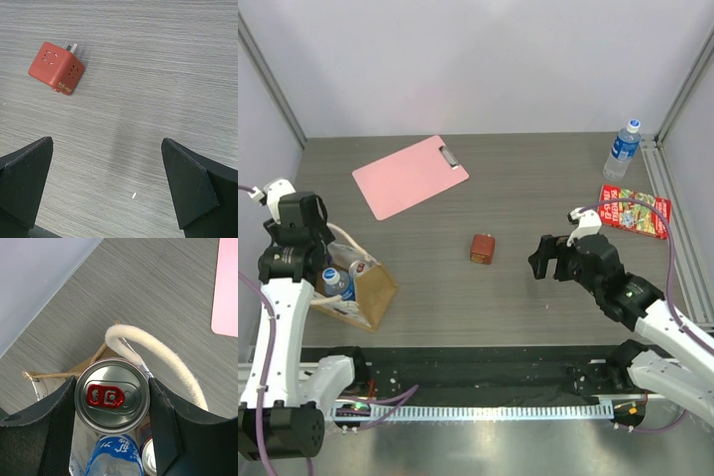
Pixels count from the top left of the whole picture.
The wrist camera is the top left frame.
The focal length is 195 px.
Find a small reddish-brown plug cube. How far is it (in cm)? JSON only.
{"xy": [56, 67], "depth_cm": 27.5}
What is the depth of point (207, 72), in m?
0.272
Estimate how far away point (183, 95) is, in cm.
27.6
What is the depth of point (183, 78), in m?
0.280
